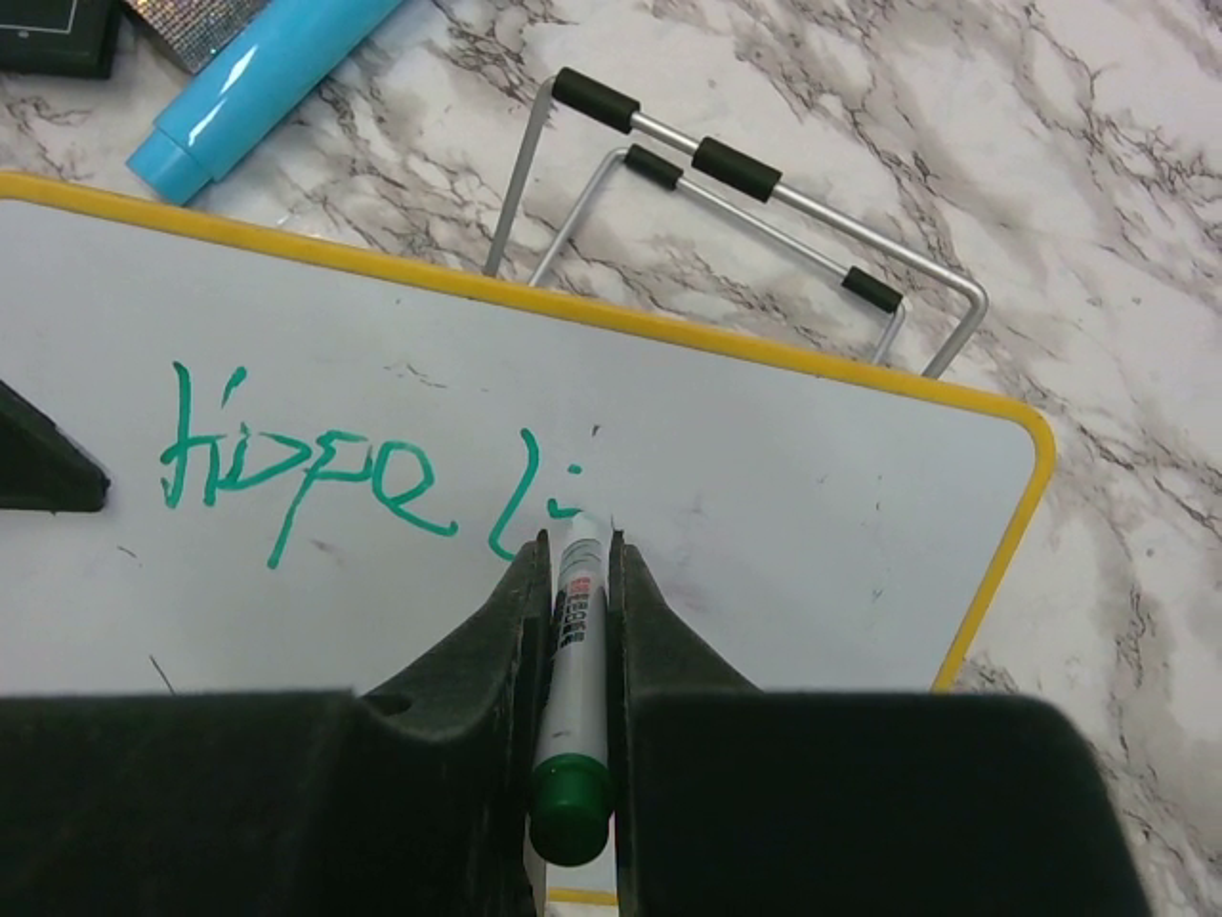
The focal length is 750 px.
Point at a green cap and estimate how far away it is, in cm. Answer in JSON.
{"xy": [569, 784], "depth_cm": 8.3}
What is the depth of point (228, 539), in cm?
20.3
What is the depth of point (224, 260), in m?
0.17
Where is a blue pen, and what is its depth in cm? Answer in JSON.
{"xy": [298, 39], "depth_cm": 31.8}
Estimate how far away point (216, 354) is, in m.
0.18
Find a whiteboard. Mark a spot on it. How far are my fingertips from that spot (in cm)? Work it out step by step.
Where the fingertips would meet: at (585, 562), depth ≈ 14.9 cm
Whiteboard: at (825, 511), depth ≈ 21.1 cm
Ahead = object depth − fingertip depth = 21.1 − 14.9 = 6.2 cm
Right of the fingertips ≈ 6.5 cm
Down from the fingertips ≈ -0.6 cm
Distance = √(ahead² + right² + down²) = √(6.2² + 6.5² + (-0.6)²) = 9.0 cm
